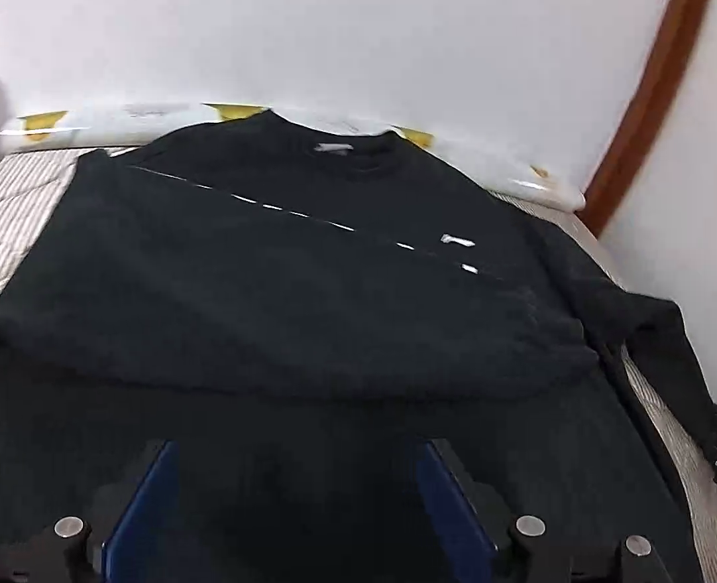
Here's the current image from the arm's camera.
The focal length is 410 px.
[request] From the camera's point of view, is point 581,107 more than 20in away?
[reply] yes
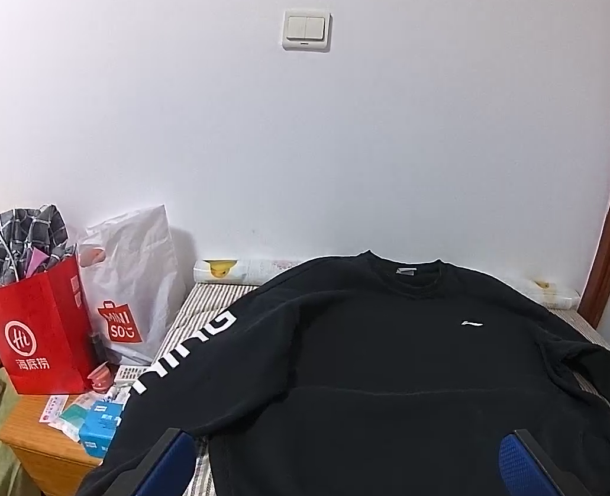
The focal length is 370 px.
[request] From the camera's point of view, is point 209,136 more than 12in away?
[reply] yes
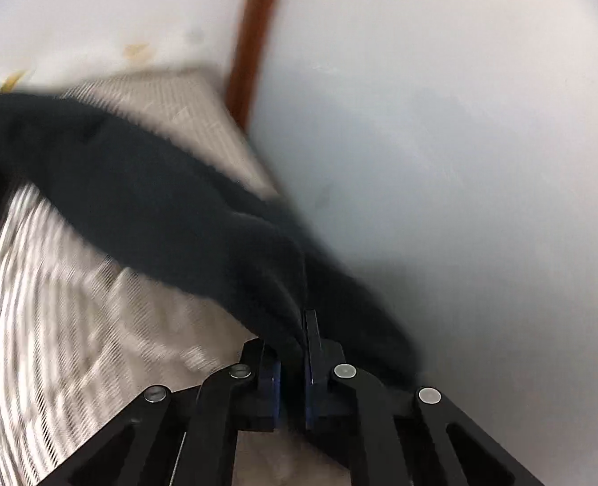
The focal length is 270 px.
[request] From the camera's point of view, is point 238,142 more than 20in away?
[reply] no
